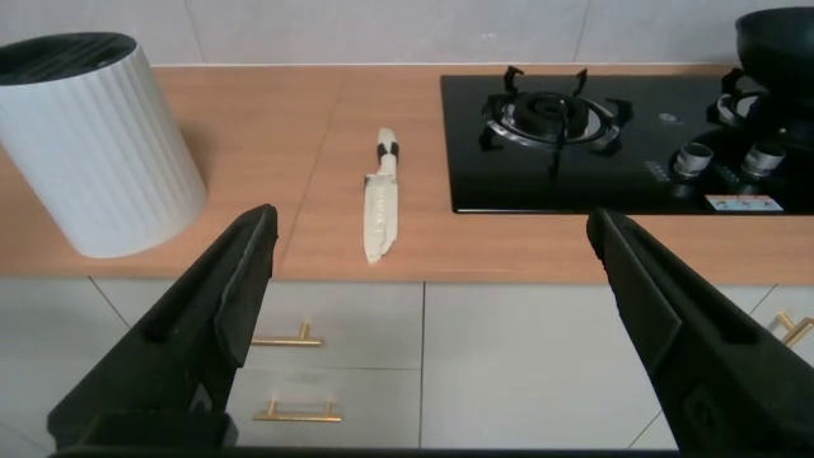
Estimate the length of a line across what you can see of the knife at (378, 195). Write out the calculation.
Actual size ≈ 4.4 cm
Endpoints: (364, 195), (398, 195)
Size in the image = 398 - 364 = 34 px
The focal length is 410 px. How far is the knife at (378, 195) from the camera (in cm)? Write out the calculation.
Distance = focal length · actual size / size in the image = 410 · 4.4 / 34 = 53.1 cm
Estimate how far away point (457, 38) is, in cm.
86.8
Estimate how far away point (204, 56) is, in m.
0.914
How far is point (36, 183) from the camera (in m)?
0.395
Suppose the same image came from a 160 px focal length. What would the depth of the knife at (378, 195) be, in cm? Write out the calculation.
Distance = focal length · actual size / size in the image = 160 · 4.4 / 34 = 20.7 cm
